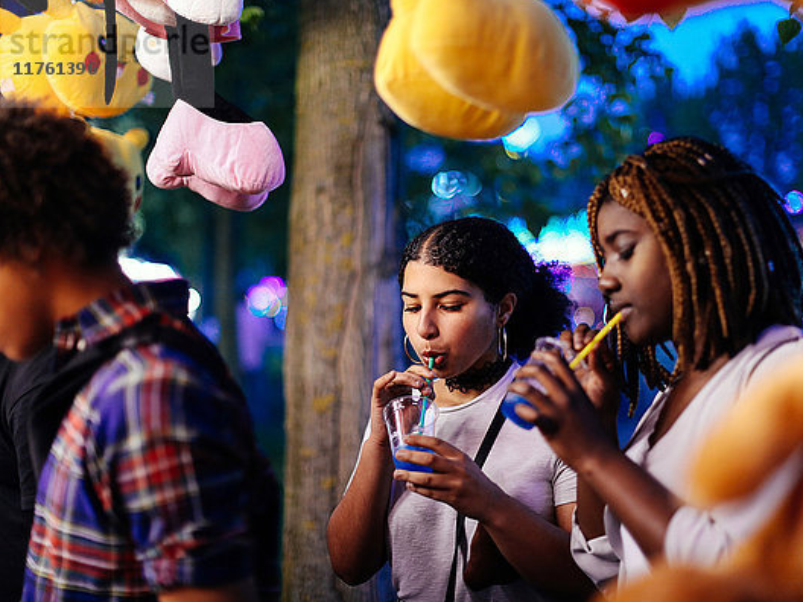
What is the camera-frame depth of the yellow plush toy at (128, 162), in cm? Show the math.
Opposite edges: (92, 127), (136, 212)
Physical size across the line of sight ≈ 30.7 cm
Size in the image = √((136 − 92)² + (212 − 127)²) = 96 px
Focal length ≈ 860 px
Depth = focal length × physical size ÷ size in the image = 860 × 30.7 ÷ 96 = 275.0 cm
